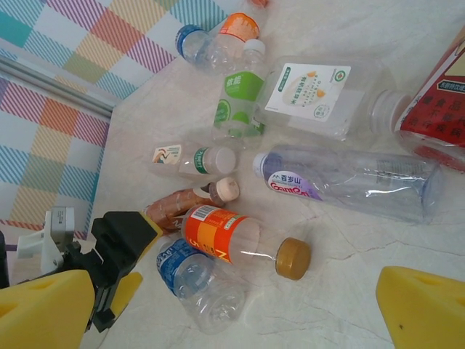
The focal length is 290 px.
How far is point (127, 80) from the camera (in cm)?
77.8
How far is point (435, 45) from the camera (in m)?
0.278
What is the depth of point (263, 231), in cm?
33.1
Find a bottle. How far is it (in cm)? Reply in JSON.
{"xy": [397, 187], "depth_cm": 22.1}
